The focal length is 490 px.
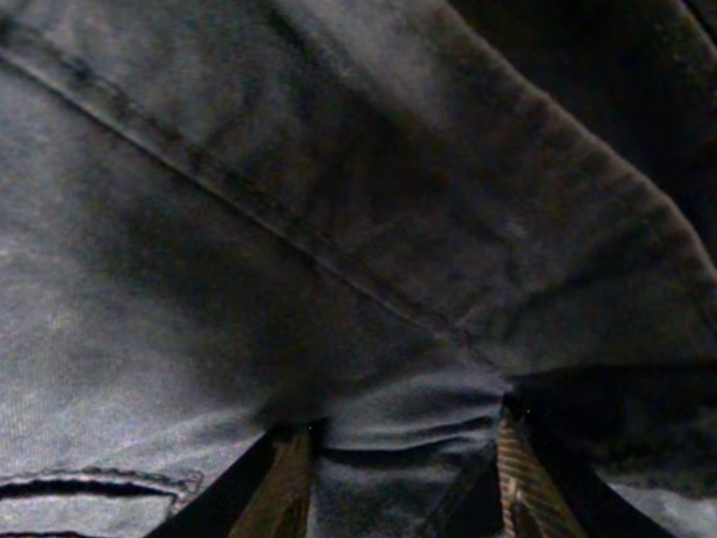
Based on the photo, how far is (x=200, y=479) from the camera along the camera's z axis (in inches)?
3.84

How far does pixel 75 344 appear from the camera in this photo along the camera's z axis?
0.081 m

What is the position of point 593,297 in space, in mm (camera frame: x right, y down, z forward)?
(40, 5, 80)

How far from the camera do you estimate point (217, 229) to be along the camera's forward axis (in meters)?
0.076

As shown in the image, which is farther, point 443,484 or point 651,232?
point 443,484

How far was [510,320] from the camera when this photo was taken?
3.29 inches

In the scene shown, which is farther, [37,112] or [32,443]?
[32,443]

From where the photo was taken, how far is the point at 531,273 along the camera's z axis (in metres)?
0.080

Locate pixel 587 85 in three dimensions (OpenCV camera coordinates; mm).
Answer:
(40, -32, 83)

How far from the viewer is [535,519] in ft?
0.226

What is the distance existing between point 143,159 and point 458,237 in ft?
0.157

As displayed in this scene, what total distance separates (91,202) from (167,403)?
0.035 metres

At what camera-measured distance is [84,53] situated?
0.065 meters

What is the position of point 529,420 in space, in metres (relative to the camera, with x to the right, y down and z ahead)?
(0.031, 0.028, 0.087)

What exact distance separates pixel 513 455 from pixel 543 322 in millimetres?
23

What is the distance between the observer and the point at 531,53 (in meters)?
0.080

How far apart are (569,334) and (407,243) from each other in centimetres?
3.3

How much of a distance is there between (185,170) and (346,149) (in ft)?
0.075

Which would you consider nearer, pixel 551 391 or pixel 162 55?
pixel 162 55

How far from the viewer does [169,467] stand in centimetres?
9.5

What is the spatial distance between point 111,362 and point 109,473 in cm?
2.7
